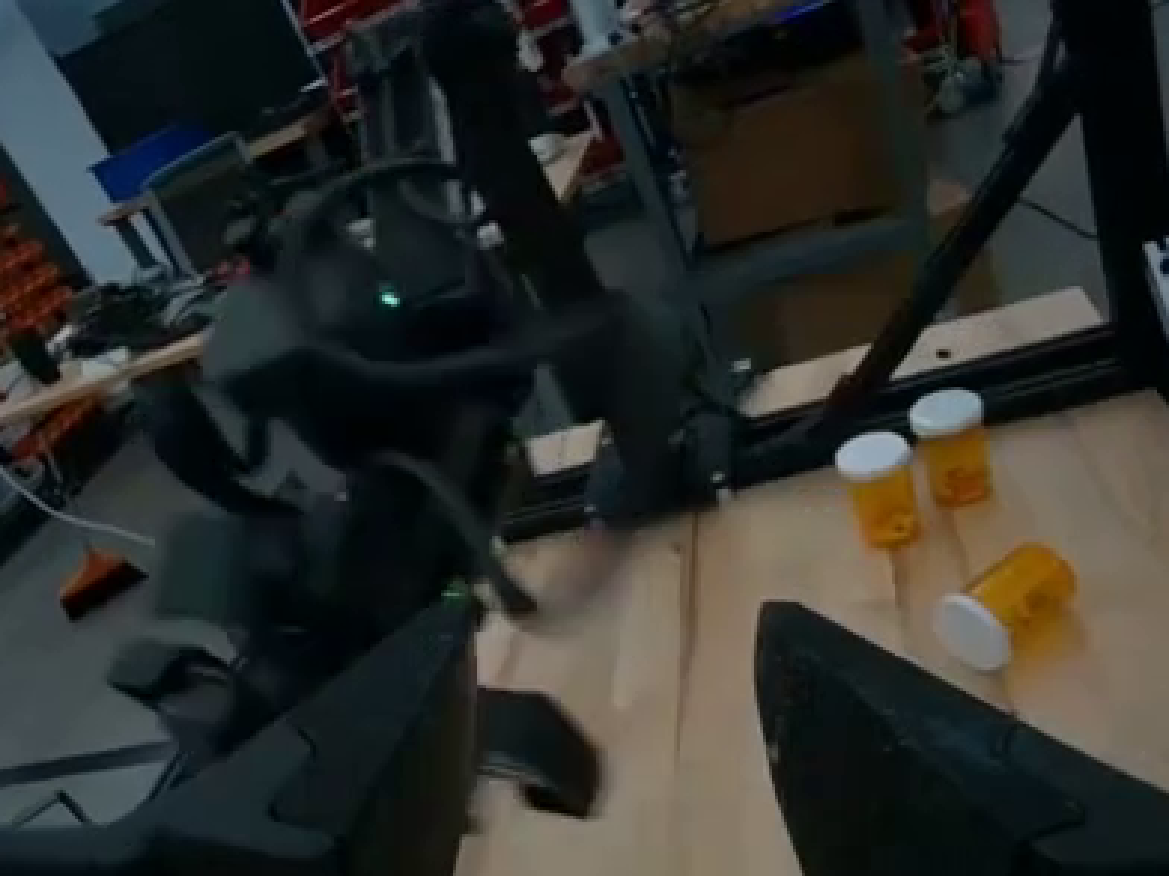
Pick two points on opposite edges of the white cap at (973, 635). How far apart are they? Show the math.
Real size ≈ 4.7 cm
Edge pixels: (939, 601), (1004, 667)
Size in the image = √((1004 - 939)² + (667 - 601)²) = 93 px
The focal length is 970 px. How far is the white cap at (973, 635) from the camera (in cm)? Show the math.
Depth = focal length × real size / size in the image = 970 × 4.7 / 93 = 49.0 cm
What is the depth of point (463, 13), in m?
0.506
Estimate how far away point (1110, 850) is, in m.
0.057
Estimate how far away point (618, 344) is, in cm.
70.3
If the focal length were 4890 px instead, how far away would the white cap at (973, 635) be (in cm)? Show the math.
Depth = focal length × real size / size in the image = 4890 × 4.7 / 93 = 247.1 cm
